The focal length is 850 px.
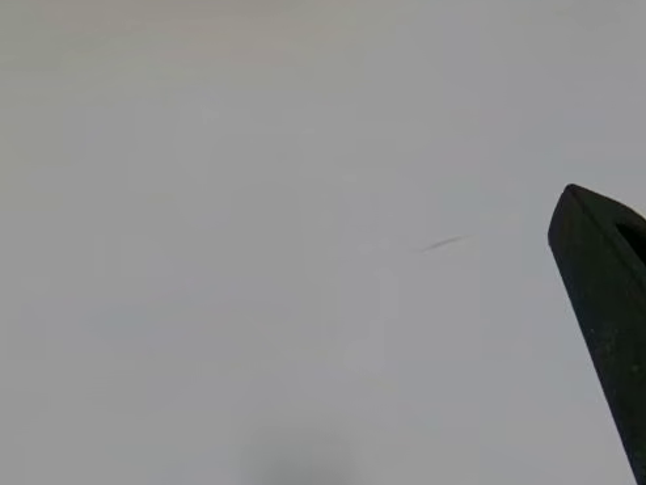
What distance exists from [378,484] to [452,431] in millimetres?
27

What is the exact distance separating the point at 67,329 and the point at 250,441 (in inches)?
2.45

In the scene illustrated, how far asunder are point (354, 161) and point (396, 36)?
0.098m

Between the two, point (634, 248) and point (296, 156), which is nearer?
point (634, 248)

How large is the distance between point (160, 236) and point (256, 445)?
0.082 metres

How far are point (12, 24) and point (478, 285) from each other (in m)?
0.228

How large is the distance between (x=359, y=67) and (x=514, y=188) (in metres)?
0.089

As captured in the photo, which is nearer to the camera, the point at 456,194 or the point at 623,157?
the point at 456,194

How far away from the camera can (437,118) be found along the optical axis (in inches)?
13.42

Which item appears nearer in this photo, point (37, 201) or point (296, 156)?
point (37, 201)

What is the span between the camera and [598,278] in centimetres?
11.5

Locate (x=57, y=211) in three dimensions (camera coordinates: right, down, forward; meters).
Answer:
(-0.087, -0.010, 0.270)

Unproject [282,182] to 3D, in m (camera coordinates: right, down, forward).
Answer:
(-0.015, -0.021, 0.298)

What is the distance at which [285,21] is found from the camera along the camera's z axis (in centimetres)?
38.6

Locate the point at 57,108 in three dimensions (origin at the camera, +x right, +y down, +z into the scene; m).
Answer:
(-0.101, -0.052, 0.313)

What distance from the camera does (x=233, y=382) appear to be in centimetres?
23.0

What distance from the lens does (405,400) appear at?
0.235 m

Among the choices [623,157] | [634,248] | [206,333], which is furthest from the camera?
[623,157]

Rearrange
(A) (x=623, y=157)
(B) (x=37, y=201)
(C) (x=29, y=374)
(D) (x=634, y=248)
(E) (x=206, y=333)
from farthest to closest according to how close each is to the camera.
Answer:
(A) (x=623, y=157), (B) (x=37, y=201), (E) (x=206, y=333), (C) (x=29, y=374), (D) (x=634, y=248)

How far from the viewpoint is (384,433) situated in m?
0.226

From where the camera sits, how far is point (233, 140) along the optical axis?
31.2 cm

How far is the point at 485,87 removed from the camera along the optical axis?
0.362m

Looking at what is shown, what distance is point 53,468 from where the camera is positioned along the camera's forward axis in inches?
7.90
